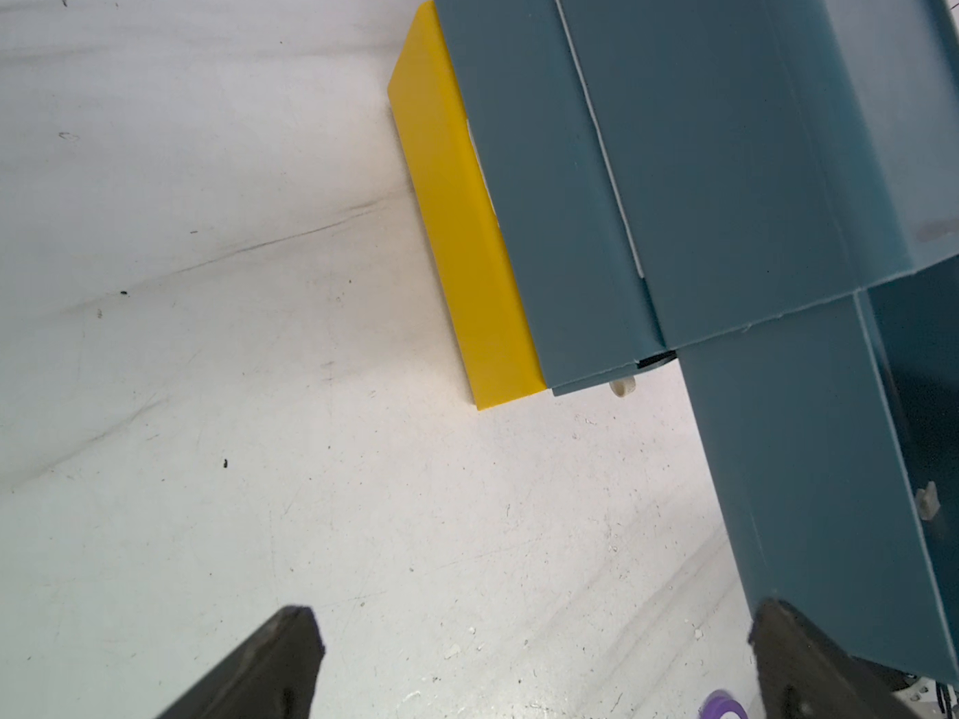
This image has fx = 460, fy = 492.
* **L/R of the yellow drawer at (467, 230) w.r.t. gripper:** left
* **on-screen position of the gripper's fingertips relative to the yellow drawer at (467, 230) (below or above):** below
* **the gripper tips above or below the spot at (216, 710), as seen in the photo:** above
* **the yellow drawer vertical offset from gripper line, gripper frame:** up 3.4 cm
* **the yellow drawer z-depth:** 24.7 cm
